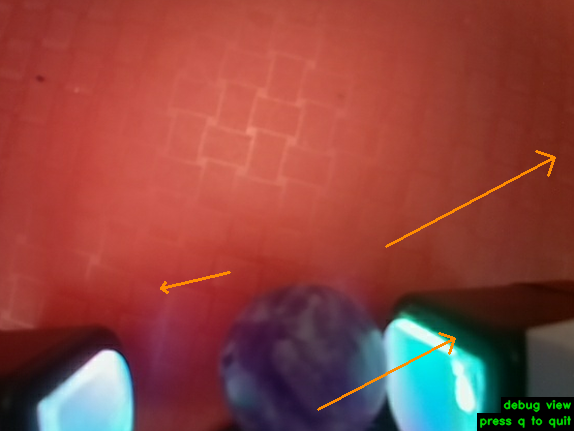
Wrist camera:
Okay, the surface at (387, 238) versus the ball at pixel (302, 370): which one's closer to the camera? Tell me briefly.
The ball at pixel (302, 370) is nearer.
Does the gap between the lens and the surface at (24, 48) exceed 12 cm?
No
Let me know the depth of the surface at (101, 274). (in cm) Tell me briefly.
6.4 cm, roughly.
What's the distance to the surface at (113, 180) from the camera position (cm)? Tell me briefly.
I'd estimate 6.6 cm.
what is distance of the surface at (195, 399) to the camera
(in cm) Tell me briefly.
Depth: 6.5 cm.
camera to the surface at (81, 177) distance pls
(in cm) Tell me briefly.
Roughly 6.5 cm.
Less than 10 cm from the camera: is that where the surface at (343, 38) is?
Yes
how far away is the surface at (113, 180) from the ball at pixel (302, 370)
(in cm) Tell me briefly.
Roughly 5.1 cm in a straight line.
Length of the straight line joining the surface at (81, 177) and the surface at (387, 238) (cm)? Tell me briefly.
That's roughly 6.3 cm.
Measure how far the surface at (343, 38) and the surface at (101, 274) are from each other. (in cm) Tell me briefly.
The distance is about 6.9 cm.
